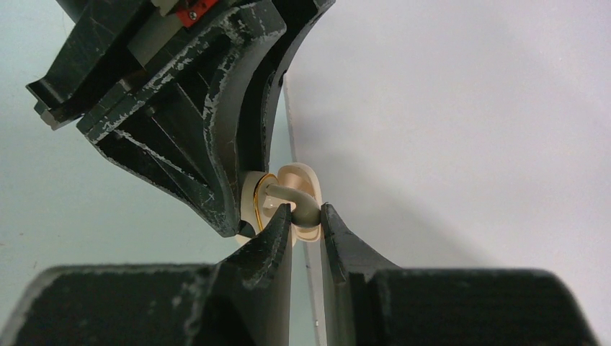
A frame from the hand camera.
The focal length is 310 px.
Which of these is closer to the viewer: pixel (45, 28) or the earbud located at (287, 195)?
a. pixel (45, 28)
b. the earbud located at (287, 195)
=> b. the earbud located at (287, 195)
Which of these is closer to the viewer: pixel (429, 176) or the case located at (251, 203)?
a. the case located at (251, 203)
b. pixel (429, 176)
=> a. the case located at (251, 203)
Which of these is closer to the viewer: pixel (323, 220) or pixel (2, 170)?
a. pixel (2, 170)
b. pixel (323, 220)
=> b. pixel (323, 220)
Which of these is closer to the viewer: pixel (569, 166) or pixel (369, 251)?
a. pixel (369, 251)
b. pixel (569, 166)
=> a. pixel (369, 251)
